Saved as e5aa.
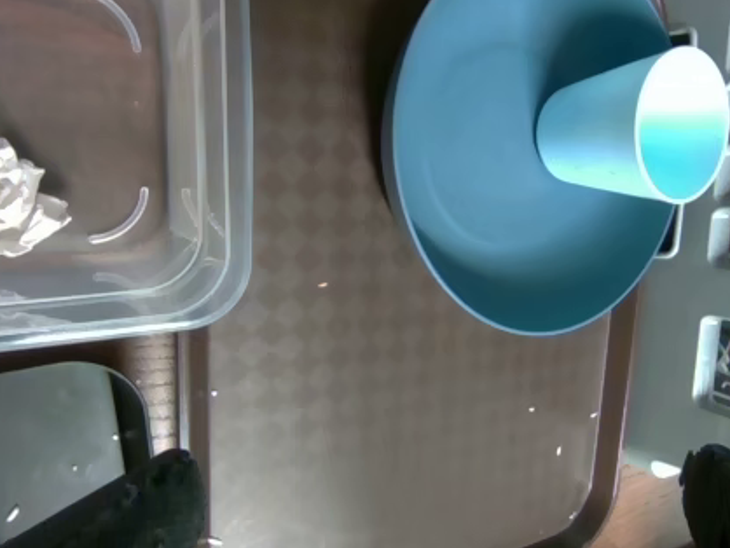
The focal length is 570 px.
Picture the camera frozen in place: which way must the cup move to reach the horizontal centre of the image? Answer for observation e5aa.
Left

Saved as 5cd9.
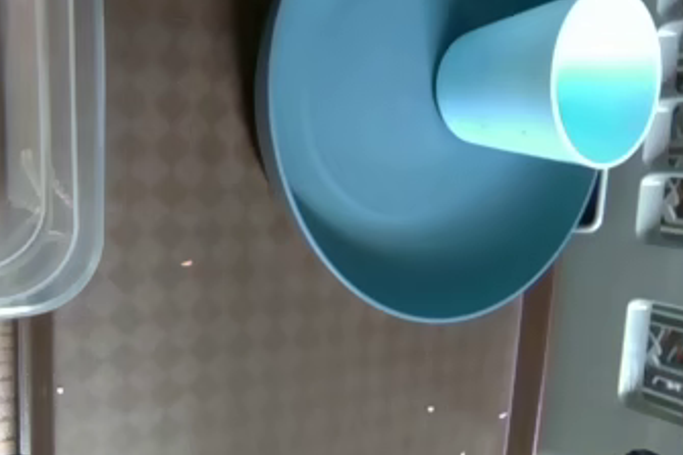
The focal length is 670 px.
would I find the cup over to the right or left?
Right

